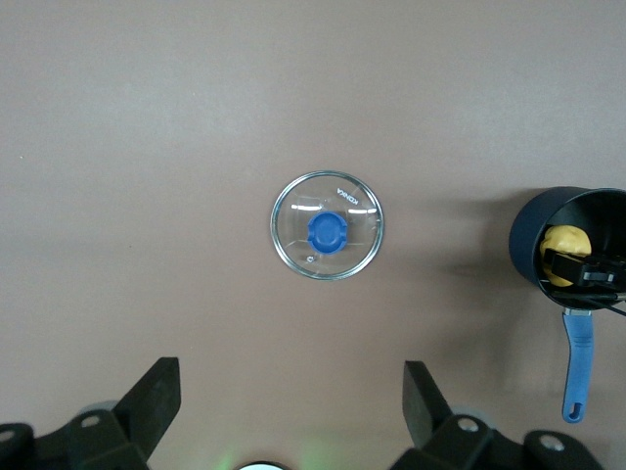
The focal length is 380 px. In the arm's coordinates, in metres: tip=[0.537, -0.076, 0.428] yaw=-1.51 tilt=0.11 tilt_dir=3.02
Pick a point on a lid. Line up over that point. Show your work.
Lid: pixel (327, 215)
Spot straight below the gripper: (313, 232)
Gap right in the picture ≈ 0.019 m
Gap up in the picture ≈ 0.022 m
Picture right, in the arm's axes = (cos(yaw), sin(yaw)) = (cos(-1.51), sin(-1.51)) = (0.061, -0.998)
Picture up, in the arm's axes = (-sin(yaw), cos(yaw)) = (0.998, 0.061)
Move = gap right × picture right + gap up × picture up = 0.019 × (0.061, -0.998) + 0.022 × (0.998, 0.061) = (0.023, -0.018) m
New position = tip + move = (0.537, -0.076) + (0.023, -0.018) = (0.560, -0.094) m
Length of the move = √(0.023² + (-0.018)²) = 0.029 m
Already lined up (within 0.02 m)? 0.029 ≥ 0.02, so no
